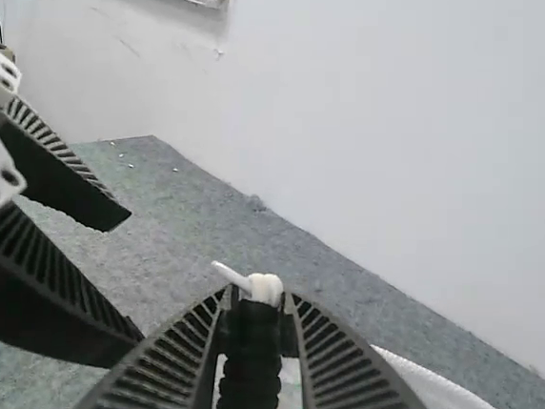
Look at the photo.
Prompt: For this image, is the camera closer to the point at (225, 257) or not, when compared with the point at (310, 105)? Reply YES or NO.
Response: YES.

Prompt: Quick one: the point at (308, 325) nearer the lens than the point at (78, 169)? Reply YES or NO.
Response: YES.

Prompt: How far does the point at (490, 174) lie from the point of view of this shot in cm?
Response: 44.3 centimeters.

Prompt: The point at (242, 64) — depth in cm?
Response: 61.6 centimeters.

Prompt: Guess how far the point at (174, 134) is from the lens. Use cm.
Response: 72.7 centimeters.

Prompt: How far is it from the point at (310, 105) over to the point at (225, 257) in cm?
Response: 23.0 centimeters.

